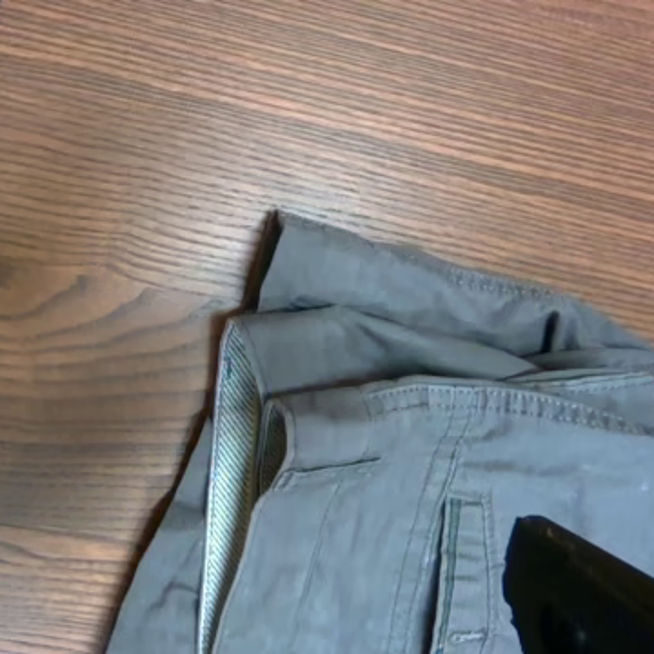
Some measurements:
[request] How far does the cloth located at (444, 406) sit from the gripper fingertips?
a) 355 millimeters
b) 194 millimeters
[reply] b
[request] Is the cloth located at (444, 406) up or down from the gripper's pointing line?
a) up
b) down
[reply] b
